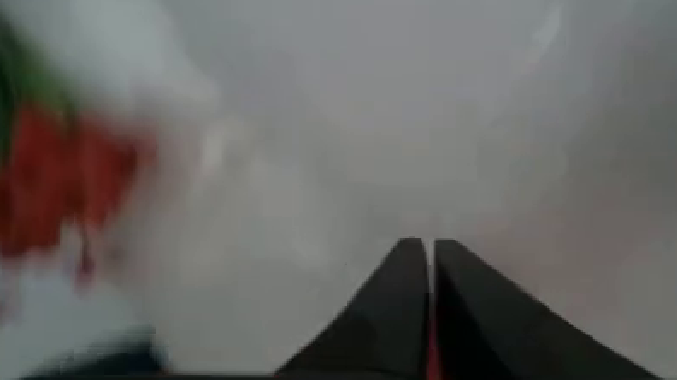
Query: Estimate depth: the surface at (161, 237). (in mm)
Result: around 289 millimeters
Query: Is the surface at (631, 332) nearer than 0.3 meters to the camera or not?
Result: yes
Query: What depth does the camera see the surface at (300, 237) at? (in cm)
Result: around 20.0 centimeters
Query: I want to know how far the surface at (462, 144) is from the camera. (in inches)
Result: around 5.3 inches
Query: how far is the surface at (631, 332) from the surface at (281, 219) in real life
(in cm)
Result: around 12.3 centimeters
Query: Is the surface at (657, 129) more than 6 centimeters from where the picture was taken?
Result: yes
